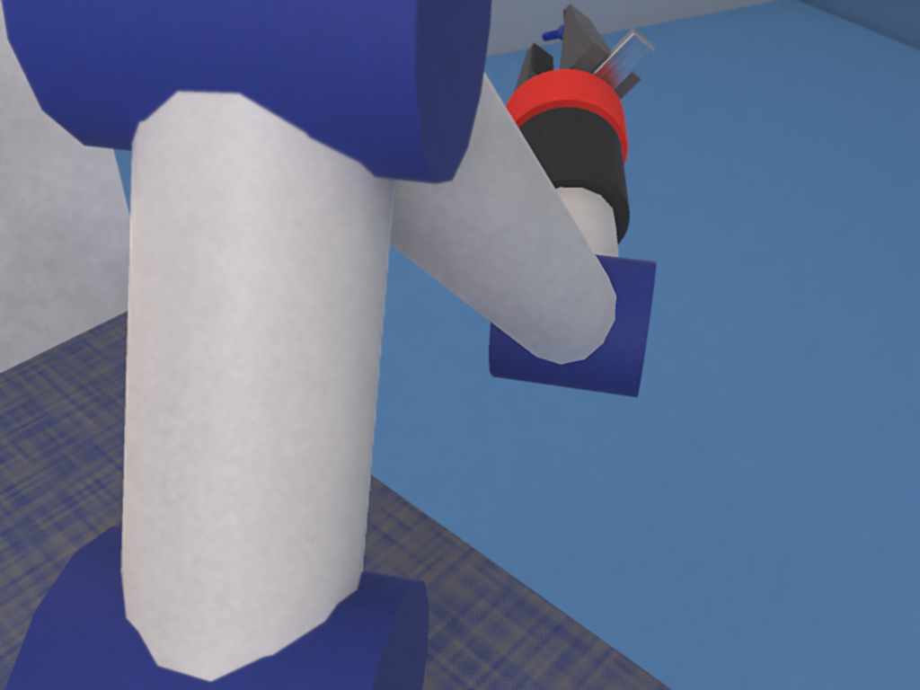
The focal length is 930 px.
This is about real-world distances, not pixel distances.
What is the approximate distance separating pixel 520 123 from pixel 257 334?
383mm

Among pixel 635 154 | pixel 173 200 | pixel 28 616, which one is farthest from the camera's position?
pixel 635 154

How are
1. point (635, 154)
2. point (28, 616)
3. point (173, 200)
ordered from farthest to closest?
point (635, 154) → point (28, 616) → point (173, 200)

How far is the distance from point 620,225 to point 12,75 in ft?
1.096

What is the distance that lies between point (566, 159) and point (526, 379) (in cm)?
11.8

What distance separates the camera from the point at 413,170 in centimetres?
16.0

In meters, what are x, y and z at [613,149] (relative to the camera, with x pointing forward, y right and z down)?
(0.494, 0.081, -0.103)

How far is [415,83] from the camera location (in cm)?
14.1

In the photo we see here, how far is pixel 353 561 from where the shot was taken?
0.608 feet

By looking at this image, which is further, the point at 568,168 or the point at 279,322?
the point at 568,168

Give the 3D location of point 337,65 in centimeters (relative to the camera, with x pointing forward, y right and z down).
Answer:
(14.2, -1.9, -4.3)

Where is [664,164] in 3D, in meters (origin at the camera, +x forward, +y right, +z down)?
(2.714, 0.594, -0.523)

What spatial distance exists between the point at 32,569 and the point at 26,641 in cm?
30.6

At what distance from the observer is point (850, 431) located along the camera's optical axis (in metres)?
1.826

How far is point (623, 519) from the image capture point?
164.7 centimetres

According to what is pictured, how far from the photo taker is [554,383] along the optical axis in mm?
433

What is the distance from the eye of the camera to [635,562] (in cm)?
157.2

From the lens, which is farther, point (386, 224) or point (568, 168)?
point (568, 168)

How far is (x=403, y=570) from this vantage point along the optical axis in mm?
453

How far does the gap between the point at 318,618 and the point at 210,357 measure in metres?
0.056

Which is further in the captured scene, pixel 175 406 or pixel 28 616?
pixel 28 616

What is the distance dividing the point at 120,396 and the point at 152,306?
1.373 feet

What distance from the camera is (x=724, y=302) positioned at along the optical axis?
7.119 feet
